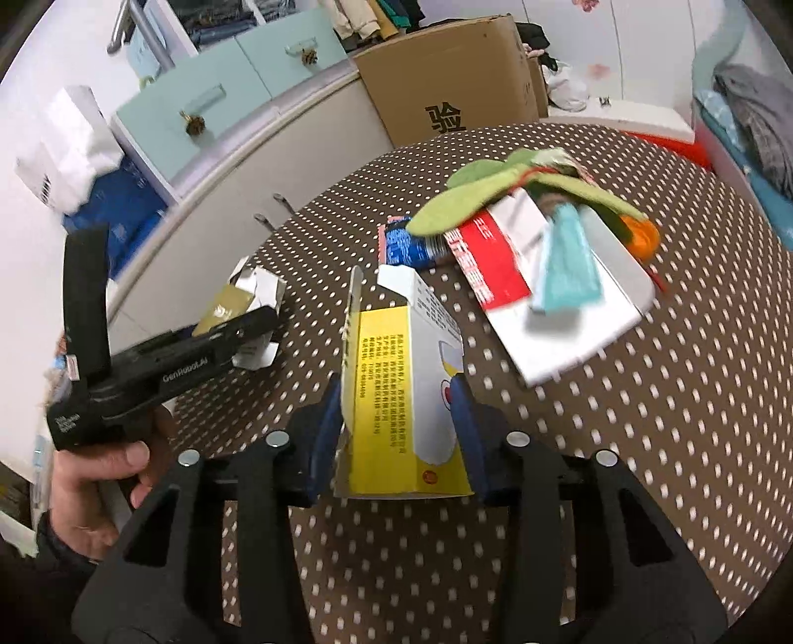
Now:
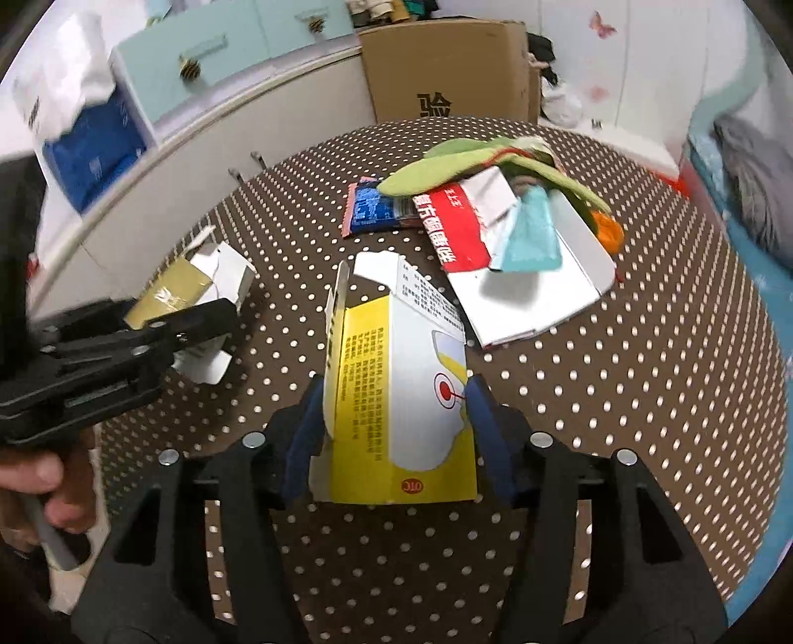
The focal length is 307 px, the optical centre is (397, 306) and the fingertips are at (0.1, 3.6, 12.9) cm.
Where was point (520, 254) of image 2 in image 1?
[561, 290]
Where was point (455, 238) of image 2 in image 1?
[490, 272]
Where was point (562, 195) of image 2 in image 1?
[592, 211]
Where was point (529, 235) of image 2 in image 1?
[567, 264]
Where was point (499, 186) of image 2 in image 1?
[527, 210]
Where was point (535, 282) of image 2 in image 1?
[578, 312]
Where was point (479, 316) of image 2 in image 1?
[520, 352]
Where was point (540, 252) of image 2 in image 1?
[581, 284]
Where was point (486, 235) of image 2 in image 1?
[522, 264]
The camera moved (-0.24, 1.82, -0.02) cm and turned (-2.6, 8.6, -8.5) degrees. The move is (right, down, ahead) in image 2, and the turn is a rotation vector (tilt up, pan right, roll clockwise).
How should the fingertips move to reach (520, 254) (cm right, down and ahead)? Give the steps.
Match in image 1: (561, 290)
Lens distortion: too large to triangulate
Depth ≈ 12.0 cm
Right of the camera ≈ 5.1 cm
Down from the camera ≈ -2.2 cm
Offset = (right, down, depth) − fingertips = (5.1, -2.2, 12.0) − (0.1, 3.6, 12.9) = (5.0, -5.8, -0.9) cm
Between the fingers? no
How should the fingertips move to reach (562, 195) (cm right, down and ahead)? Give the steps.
Match in image 1: (592, 211)
Lens distortion: too large to triangulate
Depth ≈ 13.8 cm
Right of the camera ≈ 8.7 cm
Down from the camera ≈ -5.9 cm
Offset = (right, down, depth) − fingertips = (8.7, -5.9, 13.8) − (0.1, 3.6, 12.9) = (8.6, -9.5, 0.9) cm
Between the fingers? no
